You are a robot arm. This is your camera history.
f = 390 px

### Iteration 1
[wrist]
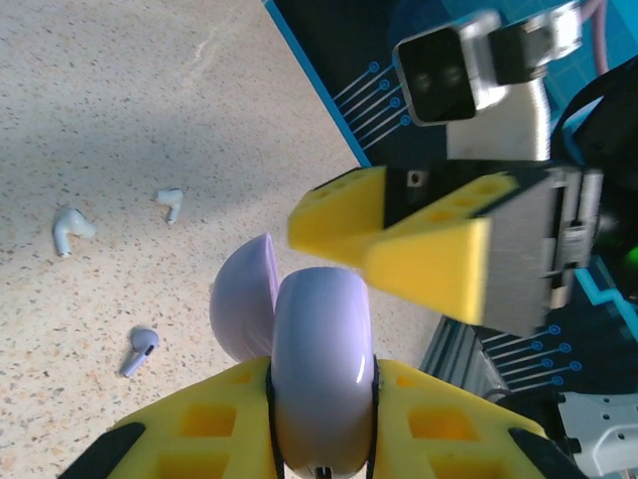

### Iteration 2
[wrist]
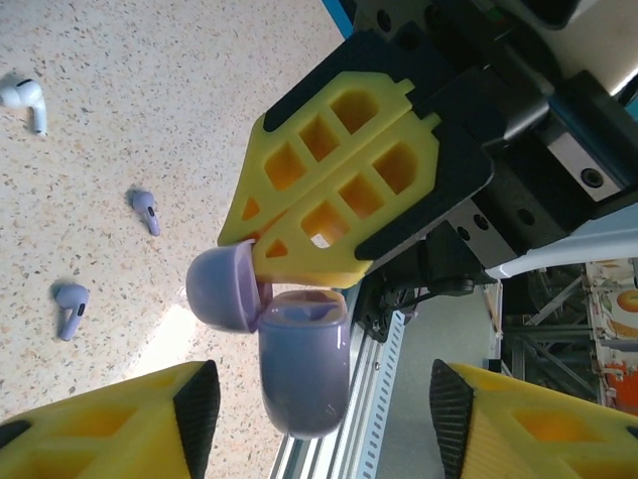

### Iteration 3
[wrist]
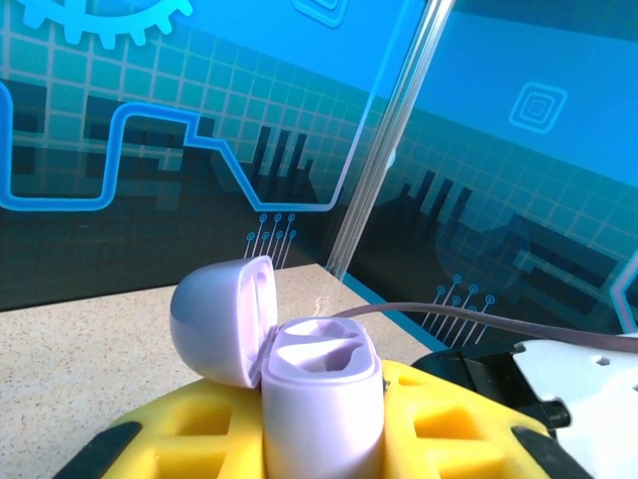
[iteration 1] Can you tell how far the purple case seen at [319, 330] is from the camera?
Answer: It's 0.072 metres away.
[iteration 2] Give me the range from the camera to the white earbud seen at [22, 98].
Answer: Around 0.229 metres.
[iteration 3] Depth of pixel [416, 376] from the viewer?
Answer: That's 0.076 metres.
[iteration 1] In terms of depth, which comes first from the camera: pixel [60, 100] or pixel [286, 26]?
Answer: It's pixel [60, 100].
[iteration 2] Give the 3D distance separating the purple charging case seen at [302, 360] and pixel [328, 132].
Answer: Just about 0.057 metres.
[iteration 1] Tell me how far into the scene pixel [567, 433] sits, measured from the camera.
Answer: I'd estimate 0.370 metres.
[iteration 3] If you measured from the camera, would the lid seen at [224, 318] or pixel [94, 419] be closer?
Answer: The lid seen at [224, 318] is closest.
